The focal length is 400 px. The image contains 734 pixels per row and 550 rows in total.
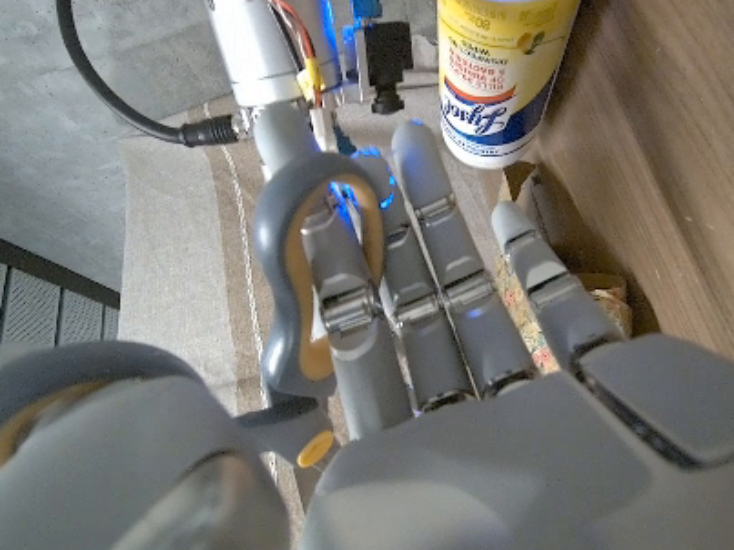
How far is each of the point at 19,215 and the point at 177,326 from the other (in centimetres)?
92.4

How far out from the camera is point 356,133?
3.201ft

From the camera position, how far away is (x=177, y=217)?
0.99 m

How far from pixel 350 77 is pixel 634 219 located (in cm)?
22.8

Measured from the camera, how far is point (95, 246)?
1610 mm

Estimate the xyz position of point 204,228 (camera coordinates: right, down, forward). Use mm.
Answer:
(-369, -96, 966)

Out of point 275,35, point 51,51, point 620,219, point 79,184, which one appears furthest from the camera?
point 79,184

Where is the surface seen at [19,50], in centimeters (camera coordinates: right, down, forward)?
(-74.7, -44.4, 95.4)

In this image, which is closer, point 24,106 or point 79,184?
point 24,106

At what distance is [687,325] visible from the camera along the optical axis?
0.25 meters

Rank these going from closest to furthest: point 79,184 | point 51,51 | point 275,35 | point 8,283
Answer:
point 275,35
point 51,51
point 79,184
point 8,283

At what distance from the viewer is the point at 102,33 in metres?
0.95

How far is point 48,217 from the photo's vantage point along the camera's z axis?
1425mm

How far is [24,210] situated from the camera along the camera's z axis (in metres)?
1.38

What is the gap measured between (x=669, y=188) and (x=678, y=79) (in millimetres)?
58

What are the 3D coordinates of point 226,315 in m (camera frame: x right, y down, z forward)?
(-0.290, 0.080, 0.865)

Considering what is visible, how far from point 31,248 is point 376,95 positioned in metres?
1.80

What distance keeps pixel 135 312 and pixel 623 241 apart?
0.94 metres

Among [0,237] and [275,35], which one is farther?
[0,237]

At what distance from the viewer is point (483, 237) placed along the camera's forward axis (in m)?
0.80

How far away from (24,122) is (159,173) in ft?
1.23

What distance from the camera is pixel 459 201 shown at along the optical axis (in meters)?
0.85

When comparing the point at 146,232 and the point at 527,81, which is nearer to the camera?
the point at 527,81
